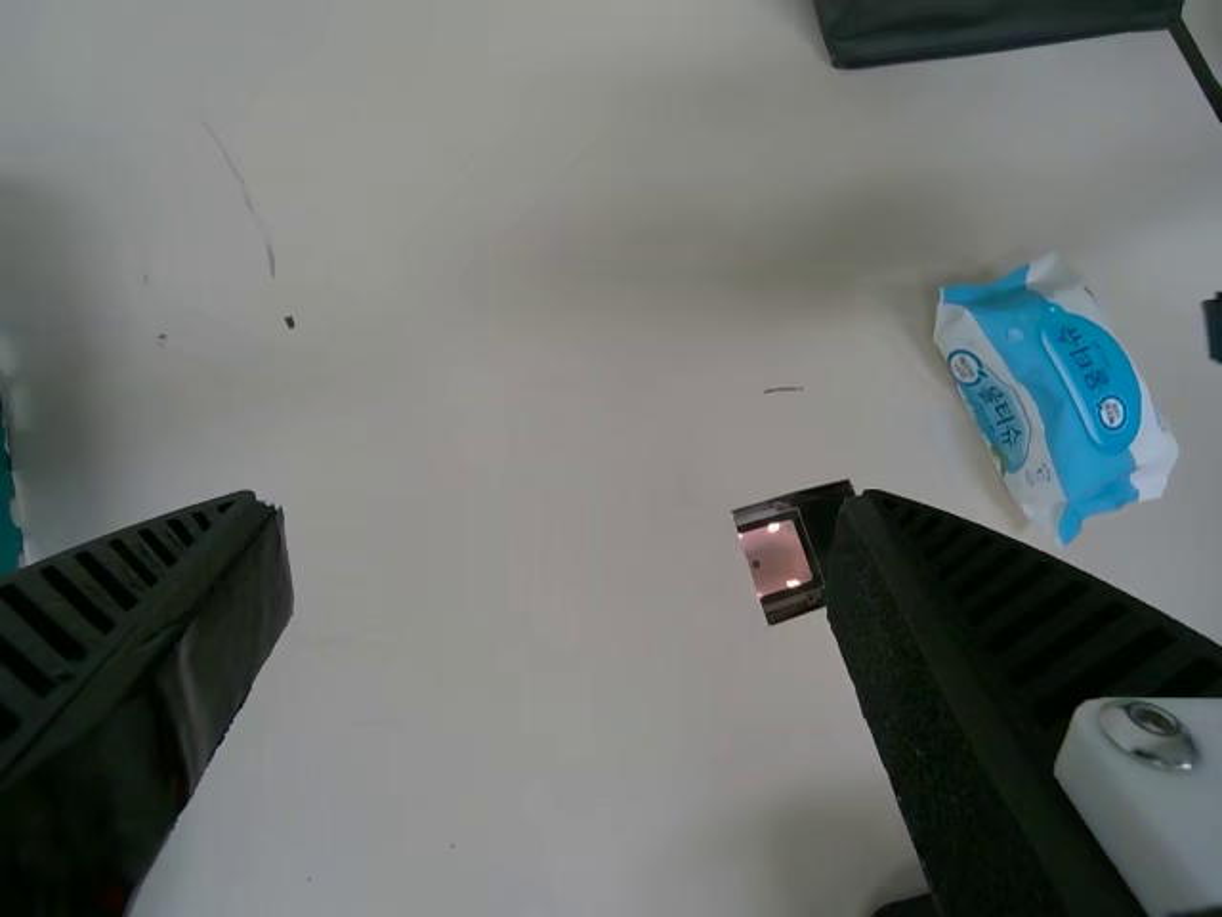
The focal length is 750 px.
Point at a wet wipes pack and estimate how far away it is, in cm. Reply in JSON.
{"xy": [1054, 392], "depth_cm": 36.7}
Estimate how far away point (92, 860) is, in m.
0.069
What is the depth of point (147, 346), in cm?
35.0
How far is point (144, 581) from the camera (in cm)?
9.2
